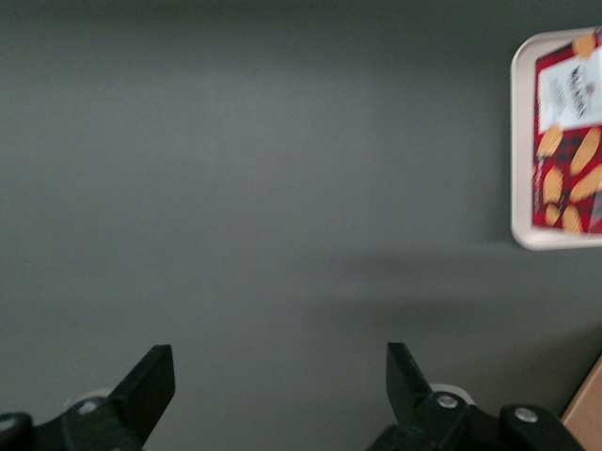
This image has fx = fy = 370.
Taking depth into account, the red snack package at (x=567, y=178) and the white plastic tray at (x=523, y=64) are 153 mm apart.
